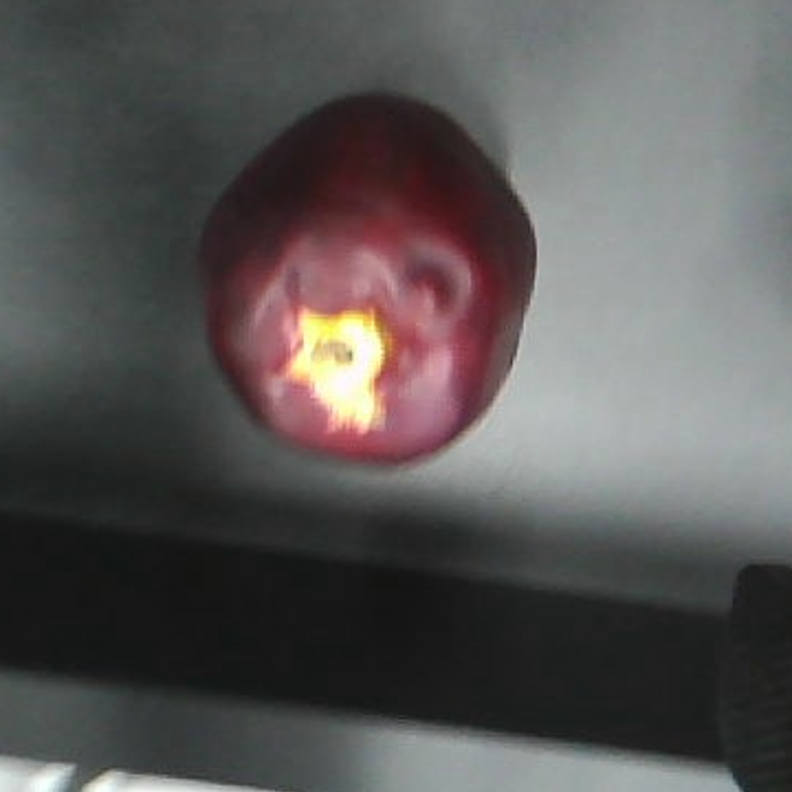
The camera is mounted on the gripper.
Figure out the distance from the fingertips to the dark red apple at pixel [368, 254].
0.10 metres
